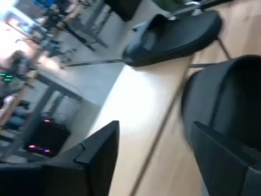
Is the spot at pixel (50, 56) less than 3 metres out from the lens? -> No.
Find the depth of the spot at pixel (212, 33). No need to be exact. -> 0.3 metres.
How far is the spot at pixel (51, 91) away from the spot at pixel (103, 29)? No need to be exact. -> 1.8 metres.
depth from camera for the spot at pixel (46, 79)
No need to be exact. -> 2.8 metres.
The spot at pixel (98, 150) or the spot at pixel (51, 91), farther from camera? -> The spot at pixel (51, 91).
For the spot at pixel (8, 138) and the spot at pixel (103, 29), whose distance to the camera is larger? -> The spot at pixel (103, 29).
how far is the spot at pixel (98, 150) from the spot at pixel (212, 33) in real life
No need to be exact. -> 0.3 metres.
